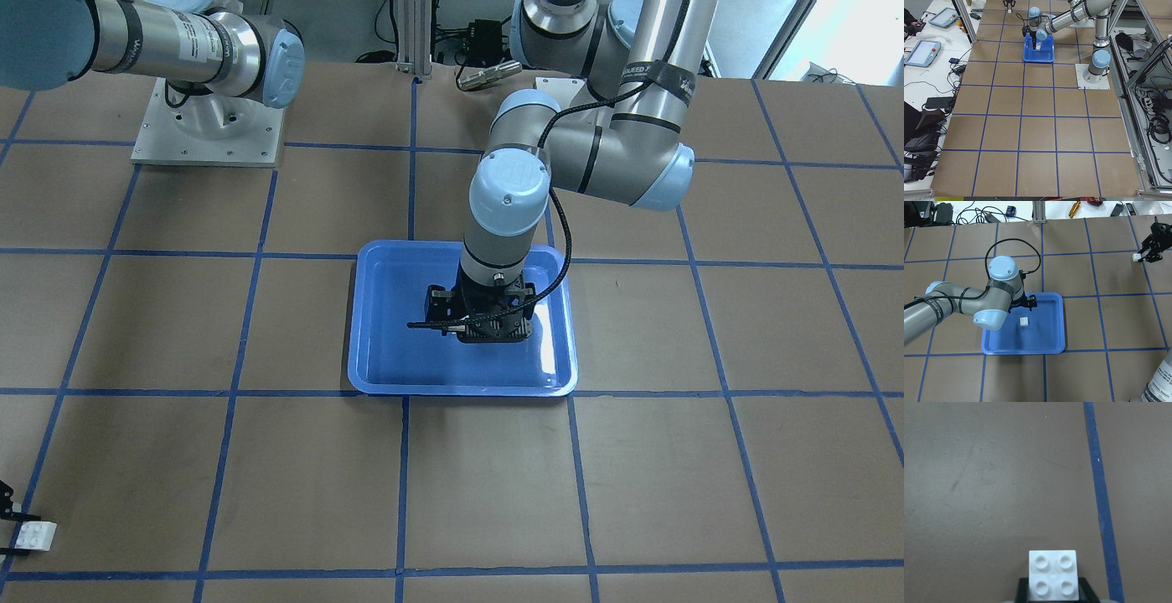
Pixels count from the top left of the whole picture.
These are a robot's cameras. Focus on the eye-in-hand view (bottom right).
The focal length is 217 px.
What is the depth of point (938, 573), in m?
0.163
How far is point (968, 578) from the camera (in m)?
0.161
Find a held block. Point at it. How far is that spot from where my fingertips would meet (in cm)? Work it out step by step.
Where the fingertips would meet: pixel (1052, 592), depth ~ 16.0 cm
Held block: pixel (1054, 576), depth ~ 14.3 cm
Ahead = object depth - fingertip depth = 14.3 - 16.0 = -1.7 cm
Right of the fingertips ~ 0.0 cm
Down from the fingertips ~ -1.6 cm
Total distance = sqrt(ahead**2 + right**2 + down**2) = sqrt((-1.7)**2 + 0.0**2 + (-1.6)**2) = 2.3 cm
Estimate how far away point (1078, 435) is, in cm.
20.3
